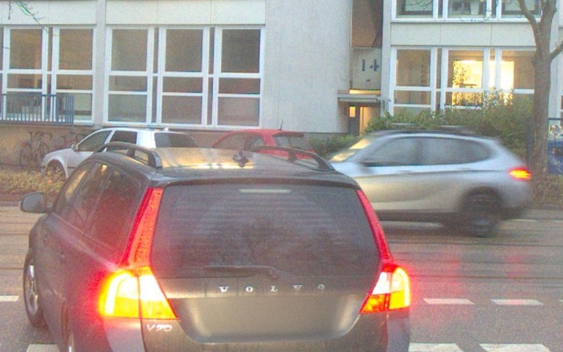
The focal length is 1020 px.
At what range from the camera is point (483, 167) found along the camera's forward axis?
15478 mm

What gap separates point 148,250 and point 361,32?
3586cm

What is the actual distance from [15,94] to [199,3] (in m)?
9.07

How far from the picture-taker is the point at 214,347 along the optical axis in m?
4.96

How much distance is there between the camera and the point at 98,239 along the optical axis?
4902mm

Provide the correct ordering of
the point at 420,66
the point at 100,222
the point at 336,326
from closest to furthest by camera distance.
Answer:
the point at 100,222 < the point at 336,326 < the point at 420,66

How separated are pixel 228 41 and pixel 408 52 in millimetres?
6661

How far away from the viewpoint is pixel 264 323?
197 inches

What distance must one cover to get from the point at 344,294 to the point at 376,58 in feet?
103

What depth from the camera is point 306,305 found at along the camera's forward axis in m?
5.10

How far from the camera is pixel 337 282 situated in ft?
16.8

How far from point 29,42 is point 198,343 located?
33359mm

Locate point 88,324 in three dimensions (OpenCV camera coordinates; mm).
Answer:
(-903, 659, 4809)

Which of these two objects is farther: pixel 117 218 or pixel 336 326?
pixel 336 326

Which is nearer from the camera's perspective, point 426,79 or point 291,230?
point 291,230

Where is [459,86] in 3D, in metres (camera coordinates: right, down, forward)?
(6.97, -3.34, 39.77)

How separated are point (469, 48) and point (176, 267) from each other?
30.6m

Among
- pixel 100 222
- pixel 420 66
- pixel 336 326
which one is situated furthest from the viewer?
pixel 420 66

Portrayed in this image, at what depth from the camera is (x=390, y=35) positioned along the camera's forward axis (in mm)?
35087

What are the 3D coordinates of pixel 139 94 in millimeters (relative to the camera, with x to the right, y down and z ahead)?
(-4288, -2339, 30728)

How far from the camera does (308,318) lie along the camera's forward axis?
5084 mm

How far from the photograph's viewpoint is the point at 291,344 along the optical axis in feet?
16.6

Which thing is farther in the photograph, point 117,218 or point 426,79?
point 426,79
